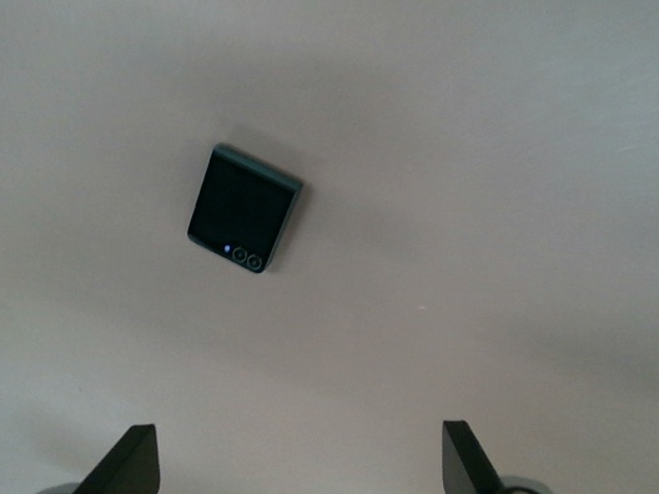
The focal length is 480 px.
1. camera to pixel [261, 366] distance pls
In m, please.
Depth: 0.431 m.
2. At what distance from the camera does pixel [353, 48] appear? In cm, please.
Roughly 32.4 cm from the viewpoint.
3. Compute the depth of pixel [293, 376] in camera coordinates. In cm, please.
42.7 cm, roughly.
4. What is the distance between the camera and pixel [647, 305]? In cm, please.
33.9 cm, roughly.
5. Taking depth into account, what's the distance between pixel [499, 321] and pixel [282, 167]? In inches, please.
I get 8.0 in.
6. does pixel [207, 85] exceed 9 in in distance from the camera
yes
